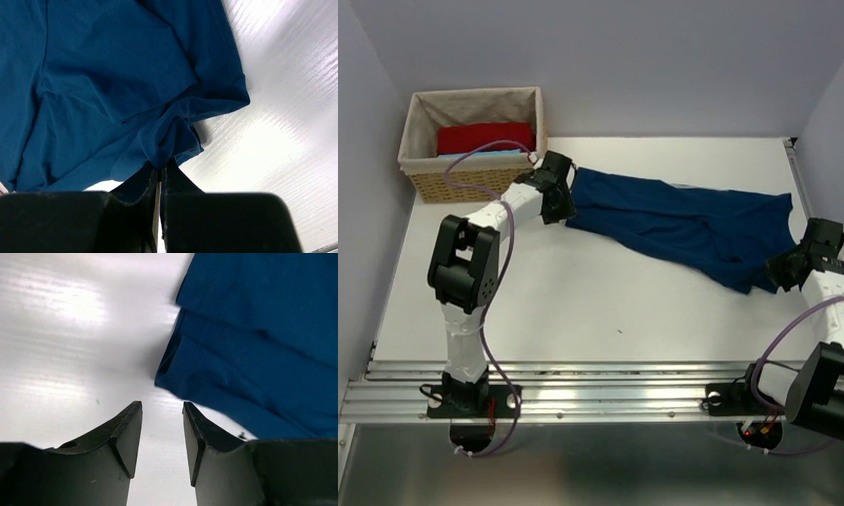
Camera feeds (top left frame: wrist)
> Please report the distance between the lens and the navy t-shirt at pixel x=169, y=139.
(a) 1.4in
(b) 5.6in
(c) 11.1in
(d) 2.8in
b
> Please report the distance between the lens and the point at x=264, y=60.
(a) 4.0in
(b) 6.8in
b
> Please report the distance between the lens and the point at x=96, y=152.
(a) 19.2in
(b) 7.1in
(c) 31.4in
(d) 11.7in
d
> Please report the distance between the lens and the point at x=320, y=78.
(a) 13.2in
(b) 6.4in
b
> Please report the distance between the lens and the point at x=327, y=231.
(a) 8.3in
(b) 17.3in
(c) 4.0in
a
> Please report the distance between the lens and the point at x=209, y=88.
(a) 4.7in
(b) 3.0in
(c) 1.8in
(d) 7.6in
d
